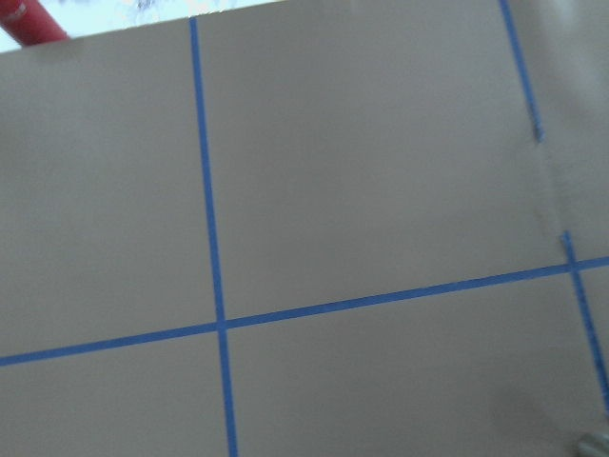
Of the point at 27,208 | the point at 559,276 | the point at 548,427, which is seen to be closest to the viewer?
the point at 548,427

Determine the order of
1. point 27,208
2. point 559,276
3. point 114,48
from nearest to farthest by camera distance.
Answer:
1. point 559,276
2. point 27,208
3. point 114,48

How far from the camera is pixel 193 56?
597 mm

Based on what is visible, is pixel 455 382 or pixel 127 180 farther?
pixel 127 180

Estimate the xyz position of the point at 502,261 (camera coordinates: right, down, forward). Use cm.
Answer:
(23.1, 3.5, 51.7)

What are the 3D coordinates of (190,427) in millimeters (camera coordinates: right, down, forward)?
(-126, 217, 490)

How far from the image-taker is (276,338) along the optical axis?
1.665ft

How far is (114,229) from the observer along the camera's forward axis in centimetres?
54.6

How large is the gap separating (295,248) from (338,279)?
6.3 centimetres

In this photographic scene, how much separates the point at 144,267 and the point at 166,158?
0.14 metres

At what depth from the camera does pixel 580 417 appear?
1.554 ft

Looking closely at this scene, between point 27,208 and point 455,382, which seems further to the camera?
point 27,208

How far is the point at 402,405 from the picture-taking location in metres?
0.48

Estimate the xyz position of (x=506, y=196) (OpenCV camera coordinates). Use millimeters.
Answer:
(244, -42, 535)

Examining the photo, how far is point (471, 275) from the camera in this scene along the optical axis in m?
0.51

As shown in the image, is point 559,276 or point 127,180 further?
point 127,180

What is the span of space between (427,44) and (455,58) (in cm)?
4.1

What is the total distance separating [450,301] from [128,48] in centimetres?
53.4

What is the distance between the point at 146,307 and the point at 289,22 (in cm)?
41.8

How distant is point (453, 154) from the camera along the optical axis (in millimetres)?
550

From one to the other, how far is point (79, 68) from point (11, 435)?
1.528 feet

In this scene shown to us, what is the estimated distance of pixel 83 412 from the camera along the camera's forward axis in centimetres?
49.8

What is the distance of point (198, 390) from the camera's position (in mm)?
498
